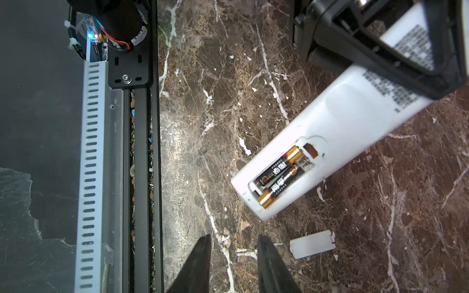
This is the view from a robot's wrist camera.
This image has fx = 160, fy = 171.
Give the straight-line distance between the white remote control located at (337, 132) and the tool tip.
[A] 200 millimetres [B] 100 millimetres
B
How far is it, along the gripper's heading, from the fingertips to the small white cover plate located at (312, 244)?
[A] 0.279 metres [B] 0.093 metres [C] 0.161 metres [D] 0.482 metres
B
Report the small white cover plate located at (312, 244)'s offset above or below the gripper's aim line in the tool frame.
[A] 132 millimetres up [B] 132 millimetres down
B
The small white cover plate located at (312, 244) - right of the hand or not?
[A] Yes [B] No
A
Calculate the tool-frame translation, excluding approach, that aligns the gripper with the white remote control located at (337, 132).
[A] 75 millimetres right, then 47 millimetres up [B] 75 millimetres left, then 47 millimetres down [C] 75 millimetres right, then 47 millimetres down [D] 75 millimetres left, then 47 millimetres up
A
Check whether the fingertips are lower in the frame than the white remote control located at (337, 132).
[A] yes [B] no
A
